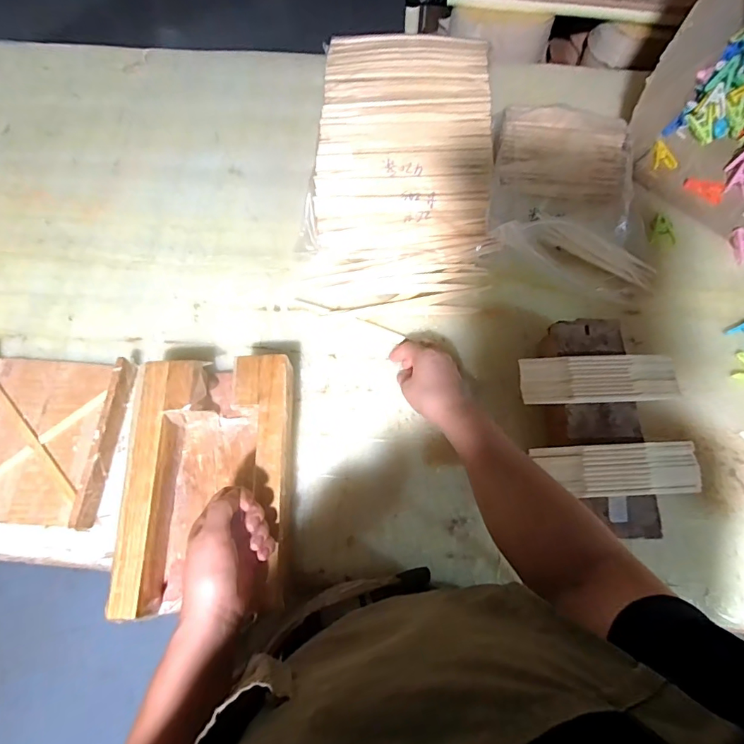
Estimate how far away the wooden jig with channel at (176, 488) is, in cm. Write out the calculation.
Edges: (176, 361), (176, 611)
Actual size ≈ 28.2 cm
Size in pixels = 611 − 361 = 250 px
Focal length ≈ 450 px
Distance from the camera = focal length × actual size ÷ size in pixels = 450 × 28.2 ÷ 250 = 50.8 cm
